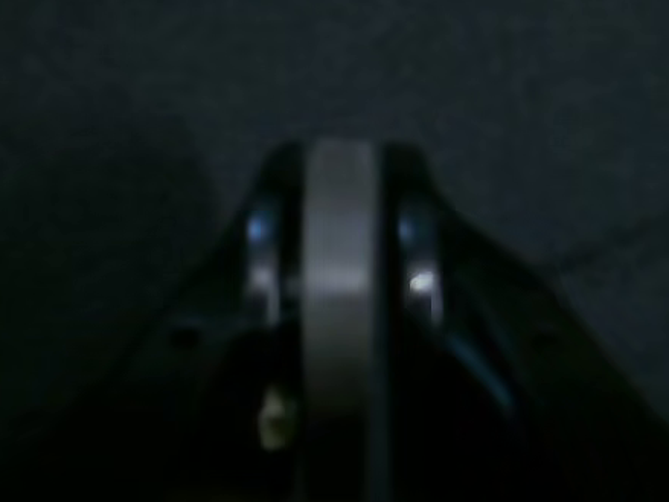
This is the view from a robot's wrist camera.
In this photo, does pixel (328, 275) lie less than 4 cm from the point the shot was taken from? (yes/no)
no
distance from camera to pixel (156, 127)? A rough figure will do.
17 cm.
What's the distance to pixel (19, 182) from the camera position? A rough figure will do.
About 16 cm from the camera.
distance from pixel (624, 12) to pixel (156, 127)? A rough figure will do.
Straight line: 10 cm.
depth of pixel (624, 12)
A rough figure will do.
17 cm, roughly.
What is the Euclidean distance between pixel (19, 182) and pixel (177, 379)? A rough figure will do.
The distance is about 10 cm.
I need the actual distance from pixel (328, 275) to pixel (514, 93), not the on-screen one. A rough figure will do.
I get 10 cm.
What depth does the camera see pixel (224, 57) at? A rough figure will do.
Pixel (224, 57) sits about 17 cm away.
